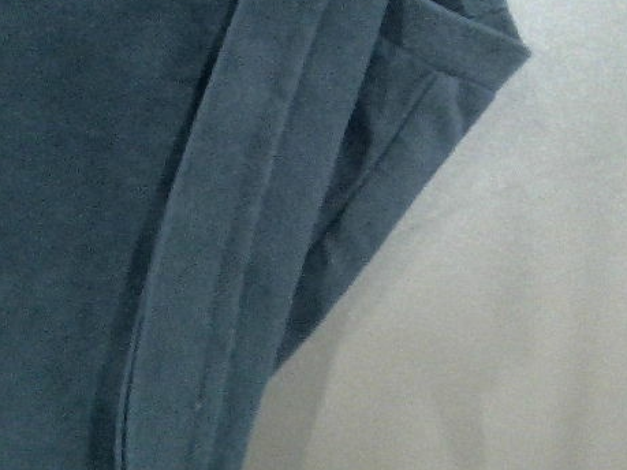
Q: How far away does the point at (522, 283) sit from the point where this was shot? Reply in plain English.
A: Roughly 186 mm.
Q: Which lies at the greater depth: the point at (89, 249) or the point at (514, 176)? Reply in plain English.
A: The point at (514, 176), it's more distant.
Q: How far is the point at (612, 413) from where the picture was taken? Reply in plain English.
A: The camera is 188 mm from the point at (612, 413).
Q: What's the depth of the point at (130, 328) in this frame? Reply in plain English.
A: That's 157 mm.
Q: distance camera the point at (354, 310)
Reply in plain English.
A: Estimated at 174 mm.
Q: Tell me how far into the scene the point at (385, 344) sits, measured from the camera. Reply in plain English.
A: The depth is 175 mm.
